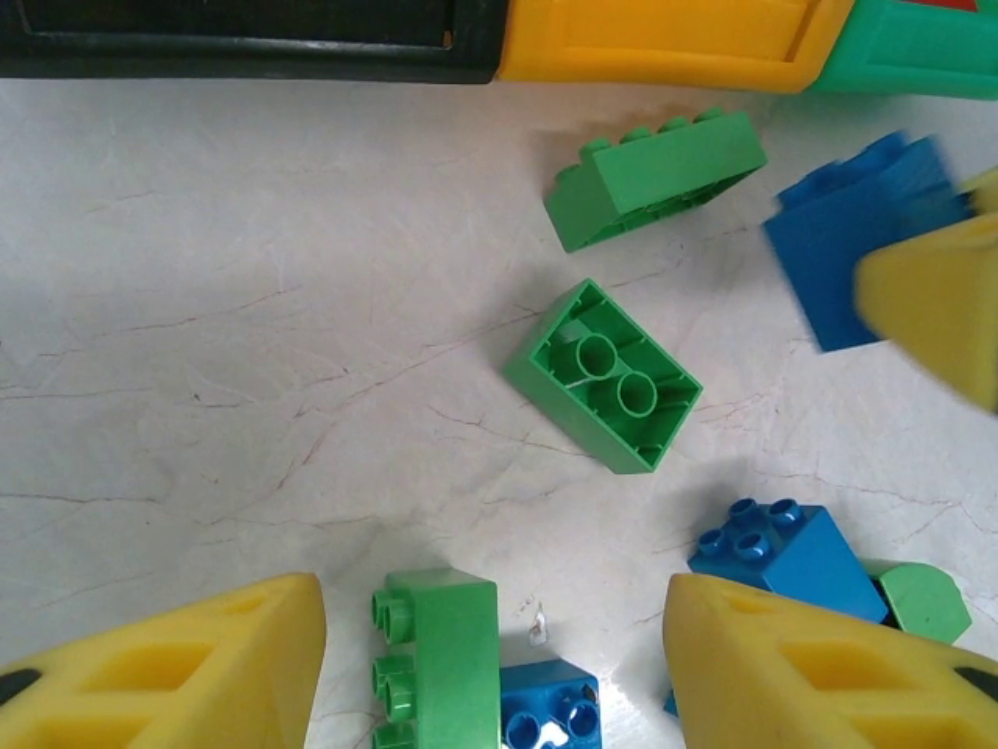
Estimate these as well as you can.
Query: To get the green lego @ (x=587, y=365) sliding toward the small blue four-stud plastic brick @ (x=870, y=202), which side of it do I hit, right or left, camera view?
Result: Left
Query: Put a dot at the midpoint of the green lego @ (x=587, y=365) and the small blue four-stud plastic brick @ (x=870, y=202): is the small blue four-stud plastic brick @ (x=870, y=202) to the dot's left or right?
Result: Right
